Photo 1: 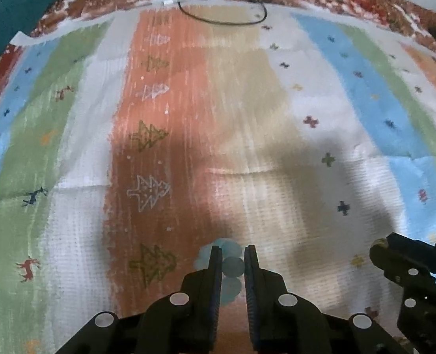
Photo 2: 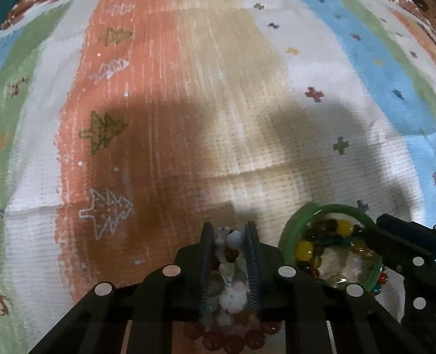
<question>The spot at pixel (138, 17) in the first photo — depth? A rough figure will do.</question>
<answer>385 millimeters, roughly.</answer>
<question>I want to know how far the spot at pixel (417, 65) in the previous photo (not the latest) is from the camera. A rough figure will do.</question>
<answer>Maybe 414 millimeters.</answer>
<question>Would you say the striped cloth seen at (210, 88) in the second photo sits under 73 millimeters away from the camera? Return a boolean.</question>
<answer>false</answer>
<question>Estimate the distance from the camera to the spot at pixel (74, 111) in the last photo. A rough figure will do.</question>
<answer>Approximately 162 millimeters.</answer>
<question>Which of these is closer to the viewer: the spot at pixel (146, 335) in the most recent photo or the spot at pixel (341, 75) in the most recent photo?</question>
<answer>The spot at pixel (146, 335) in the most recent photo is the nearer one.</answer>
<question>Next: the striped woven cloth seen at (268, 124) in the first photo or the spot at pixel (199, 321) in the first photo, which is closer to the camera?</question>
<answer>The spot at pixel (199, 321) in the first photo is nearer.</answer>
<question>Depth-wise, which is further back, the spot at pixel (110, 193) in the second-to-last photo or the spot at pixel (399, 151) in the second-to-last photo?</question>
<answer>The spot at pixel (399, 151) in the second-to-last photo is the farther one.</answer>
